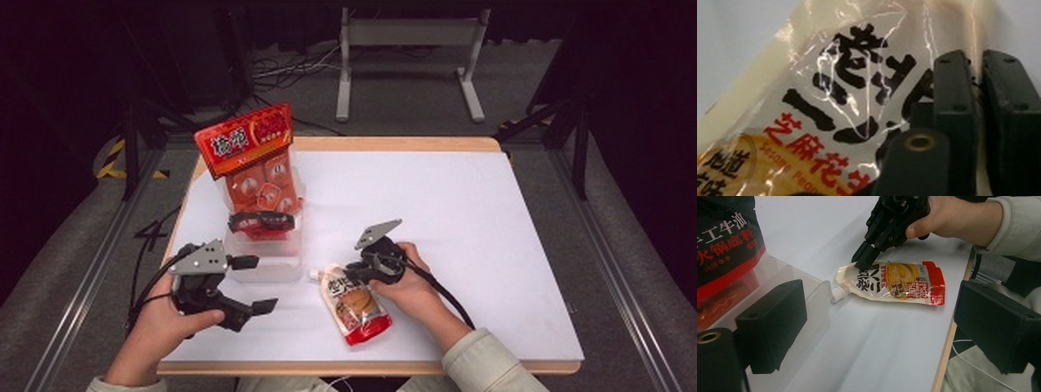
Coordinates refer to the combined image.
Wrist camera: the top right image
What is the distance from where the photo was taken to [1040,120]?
0.216ft

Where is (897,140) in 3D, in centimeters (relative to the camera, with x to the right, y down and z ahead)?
(0.5, 0.8, 6.9)

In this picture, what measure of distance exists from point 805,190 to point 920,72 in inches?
1.74

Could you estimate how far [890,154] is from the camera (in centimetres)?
6.6

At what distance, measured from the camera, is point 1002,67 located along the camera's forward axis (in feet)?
0.266

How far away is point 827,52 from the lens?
121mm

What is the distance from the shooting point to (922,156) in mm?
64

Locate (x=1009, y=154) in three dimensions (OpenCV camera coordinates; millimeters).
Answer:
(27, 11, 69)

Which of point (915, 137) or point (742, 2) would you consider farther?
point (742, 2)

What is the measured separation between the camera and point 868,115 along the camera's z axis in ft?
0.362

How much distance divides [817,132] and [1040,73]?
0.068m

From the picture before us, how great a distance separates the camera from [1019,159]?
0.069 meters

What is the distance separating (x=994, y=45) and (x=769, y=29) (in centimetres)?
8.4

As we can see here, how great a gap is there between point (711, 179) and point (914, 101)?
5.8cm

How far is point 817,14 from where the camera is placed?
0.412 ft

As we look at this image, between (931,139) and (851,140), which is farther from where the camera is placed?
(851,140)

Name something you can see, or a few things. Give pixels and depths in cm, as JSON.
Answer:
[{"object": "pouch", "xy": [837, 106], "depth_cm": 11.5}]

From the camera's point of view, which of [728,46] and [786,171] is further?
[728,46]
